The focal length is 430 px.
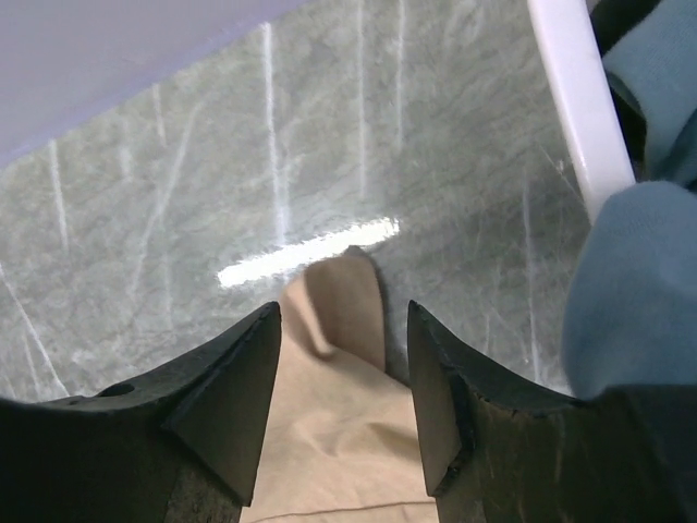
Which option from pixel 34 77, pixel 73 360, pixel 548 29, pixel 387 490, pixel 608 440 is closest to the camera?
pixel 608 440

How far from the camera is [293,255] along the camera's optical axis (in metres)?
0.211

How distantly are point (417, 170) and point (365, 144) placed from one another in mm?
26

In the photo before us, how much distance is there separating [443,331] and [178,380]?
6.6 cm

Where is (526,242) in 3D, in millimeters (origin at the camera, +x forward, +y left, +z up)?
(177, -70, 7)

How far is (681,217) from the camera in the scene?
7.5 centimetres

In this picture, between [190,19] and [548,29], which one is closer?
[548,29]

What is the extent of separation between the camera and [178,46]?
194 millimetres

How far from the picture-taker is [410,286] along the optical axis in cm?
19.5

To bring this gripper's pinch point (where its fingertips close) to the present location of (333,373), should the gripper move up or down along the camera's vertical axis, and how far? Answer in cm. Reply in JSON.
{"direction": "down", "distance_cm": 3.5}

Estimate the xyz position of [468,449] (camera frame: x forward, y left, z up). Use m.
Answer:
(0.065, -0.017, -0.029)

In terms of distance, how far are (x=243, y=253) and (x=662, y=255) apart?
18.4cm

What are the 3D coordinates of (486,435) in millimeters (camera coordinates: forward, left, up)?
(56, -17, -23)

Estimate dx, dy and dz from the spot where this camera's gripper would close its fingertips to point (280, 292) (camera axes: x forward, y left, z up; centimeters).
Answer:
(6.8, 3.3, 0.2)

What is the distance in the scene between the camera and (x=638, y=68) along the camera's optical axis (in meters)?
0.090

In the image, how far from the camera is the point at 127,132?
22.7 cm

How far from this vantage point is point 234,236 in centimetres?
21.9

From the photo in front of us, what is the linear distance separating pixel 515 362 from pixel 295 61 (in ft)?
0.544

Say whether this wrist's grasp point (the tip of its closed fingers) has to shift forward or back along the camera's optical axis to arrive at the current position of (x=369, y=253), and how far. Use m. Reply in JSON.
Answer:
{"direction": "forward", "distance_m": 0.049}

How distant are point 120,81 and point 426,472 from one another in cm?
22.1

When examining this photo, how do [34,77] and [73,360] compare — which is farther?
[73,360]

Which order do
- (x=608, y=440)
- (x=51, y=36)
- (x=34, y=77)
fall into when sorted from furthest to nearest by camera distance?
(x=34, y=77) → (x=51, y=36) → (x=608, y=440)

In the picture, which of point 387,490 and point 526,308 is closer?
point 526,308

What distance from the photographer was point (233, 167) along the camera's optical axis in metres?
0.212

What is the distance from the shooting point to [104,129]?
23.2 centimetres

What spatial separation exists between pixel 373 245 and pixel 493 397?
131 millimetres

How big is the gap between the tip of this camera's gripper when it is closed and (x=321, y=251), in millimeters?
62
